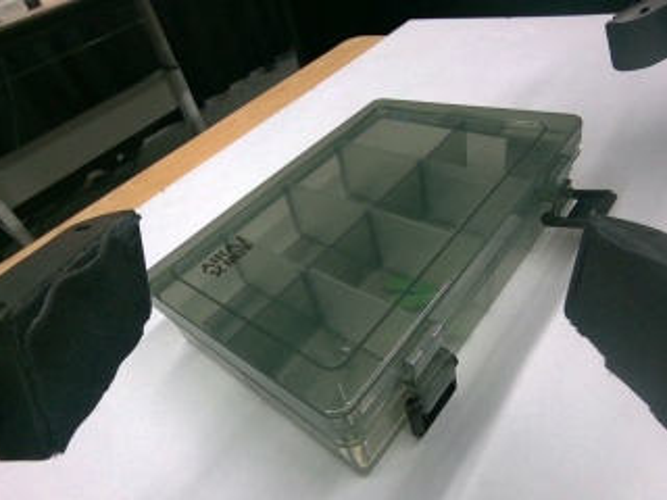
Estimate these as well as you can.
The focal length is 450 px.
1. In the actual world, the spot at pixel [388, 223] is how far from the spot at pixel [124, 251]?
~0.153 m
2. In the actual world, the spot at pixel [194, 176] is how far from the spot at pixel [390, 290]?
~0.226 m
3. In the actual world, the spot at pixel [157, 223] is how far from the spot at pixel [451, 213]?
~0.216 m
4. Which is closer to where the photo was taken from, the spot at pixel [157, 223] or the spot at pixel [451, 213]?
the spot at pixel [451, 213]
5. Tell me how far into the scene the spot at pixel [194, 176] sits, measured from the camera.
~0.384 m
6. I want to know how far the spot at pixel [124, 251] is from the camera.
~0.084 m
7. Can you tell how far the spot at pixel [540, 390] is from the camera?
~0.182 m
